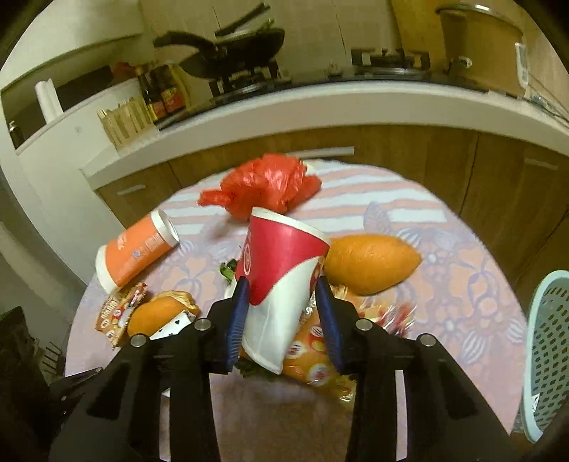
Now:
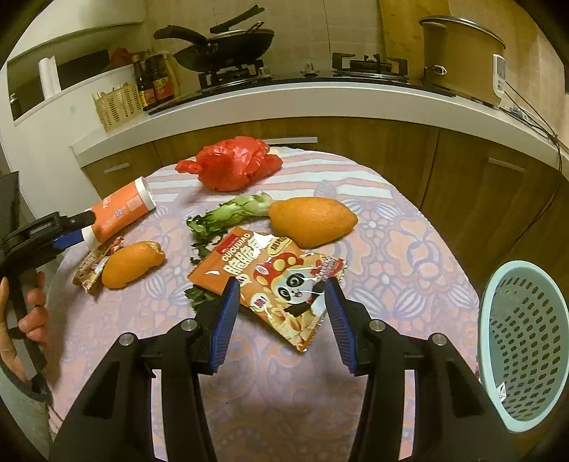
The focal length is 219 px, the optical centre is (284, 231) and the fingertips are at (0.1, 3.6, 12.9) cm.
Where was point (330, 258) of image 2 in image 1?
[394, 305]
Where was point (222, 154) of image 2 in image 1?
[254, 184]
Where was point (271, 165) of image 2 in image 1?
[309, 188]
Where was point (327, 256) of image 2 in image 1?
[390, 303]
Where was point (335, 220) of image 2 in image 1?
[397, 263]
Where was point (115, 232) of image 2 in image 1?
[135, 275]
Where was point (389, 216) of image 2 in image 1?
[448, 246]
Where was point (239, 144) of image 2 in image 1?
[270, 166]
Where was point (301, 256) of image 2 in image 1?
[364, 309]
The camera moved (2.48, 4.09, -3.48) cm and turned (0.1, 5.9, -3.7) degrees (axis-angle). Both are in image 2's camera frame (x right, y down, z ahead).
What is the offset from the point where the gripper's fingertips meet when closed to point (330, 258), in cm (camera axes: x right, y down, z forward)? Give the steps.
In image 1: (394, 305)
Lens distortion: too large to triangulate
Estimated depth ≈ 18.6 cm
Right of the camera = (x - centre x) × depth / focal length = (330 - 284) × 18.6 / 219 = 3.9 cm
Down from the camera = (y - centre y) × depth / focal length = (258 - 231) × 18.6 / 219 = 2.3 cm
Offset = (right, down, depth) - fingertips = (3.9, 2.3, 18.6) - (0.1, 3.6, 12.9) = (3.8, -1.3, 5.7) cm
Between the fingers? no
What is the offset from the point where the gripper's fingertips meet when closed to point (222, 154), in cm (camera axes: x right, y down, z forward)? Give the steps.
In image 1: (254, 184)
Lens distortion: too large to triangulate
Estimated depth ≈ 24.8 cm
Right of the camera ≈ -7.5 cm
Down from the camera ≈ -9.4 cm
Offset = (right, down, depth) - fingertips = (-7.5, -9.4, 24.8) - (0.1, 3.6, 12.9) = (-7.6, -13.0, 11.9) cm
Between the fingers? no
